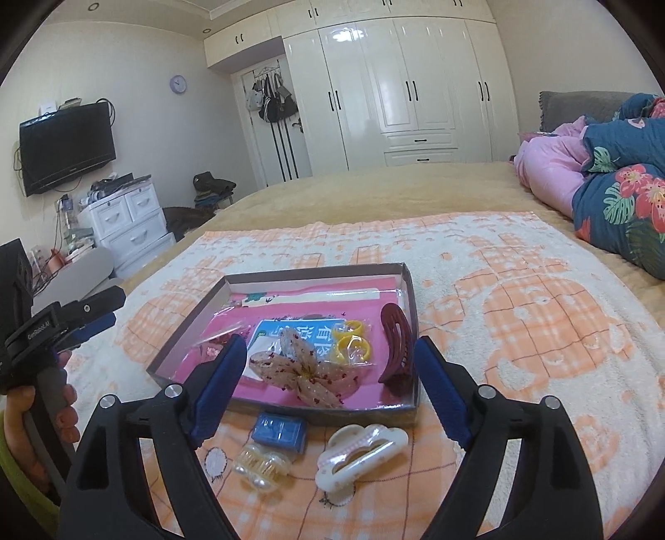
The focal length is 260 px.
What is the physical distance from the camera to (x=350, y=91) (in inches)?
82.46

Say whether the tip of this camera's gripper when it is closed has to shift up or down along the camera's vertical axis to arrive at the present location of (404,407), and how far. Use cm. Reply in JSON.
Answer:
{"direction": "down", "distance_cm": 6.3}

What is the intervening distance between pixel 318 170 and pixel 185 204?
1422 mm

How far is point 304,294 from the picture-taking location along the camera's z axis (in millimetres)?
386

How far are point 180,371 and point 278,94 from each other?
331.4 centimetres

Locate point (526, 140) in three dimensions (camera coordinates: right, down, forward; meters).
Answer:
(0.787, -0.532, 0.690)

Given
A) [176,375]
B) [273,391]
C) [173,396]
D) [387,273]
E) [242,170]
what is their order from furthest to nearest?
[242,170], [387,273], [176,375], [273,391], [173,396]

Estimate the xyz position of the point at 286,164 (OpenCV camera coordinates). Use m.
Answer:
(-0.578, -1.428, 3.118)

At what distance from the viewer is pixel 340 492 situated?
0.139 metres

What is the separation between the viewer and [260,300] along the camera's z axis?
1.304ft

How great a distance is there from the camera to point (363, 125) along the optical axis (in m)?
2.266

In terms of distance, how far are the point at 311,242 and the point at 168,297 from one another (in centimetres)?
34.0

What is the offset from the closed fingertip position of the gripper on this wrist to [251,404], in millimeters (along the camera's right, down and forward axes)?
(-69, 78, 65)

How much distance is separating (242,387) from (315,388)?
0.100m

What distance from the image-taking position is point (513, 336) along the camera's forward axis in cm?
22.6

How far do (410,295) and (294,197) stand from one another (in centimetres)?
91.9

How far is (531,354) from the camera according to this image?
19.7 cm

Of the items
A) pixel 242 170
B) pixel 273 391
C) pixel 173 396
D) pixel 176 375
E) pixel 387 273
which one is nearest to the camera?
pixel 173 396

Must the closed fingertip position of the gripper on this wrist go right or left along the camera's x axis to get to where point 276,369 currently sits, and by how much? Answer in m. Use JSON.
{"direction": "left", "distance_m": 0.049}

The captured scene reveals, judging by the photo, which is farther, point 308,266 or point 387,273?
point 308,266

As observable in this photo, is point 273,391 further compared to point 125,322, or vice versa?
point 125,322

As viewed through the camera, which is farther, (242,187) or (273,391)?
(242,187)

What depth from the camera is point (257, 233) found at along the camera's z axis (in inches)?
28.04

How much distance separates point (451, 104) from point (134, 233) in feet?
9.562

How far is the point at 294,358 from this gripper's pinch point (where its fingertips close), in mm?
115

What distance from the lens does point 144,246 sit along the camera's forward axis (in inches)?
51.63

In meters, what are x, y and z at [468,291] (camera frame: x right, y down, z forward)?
(0.189, 0.025, 0.312)
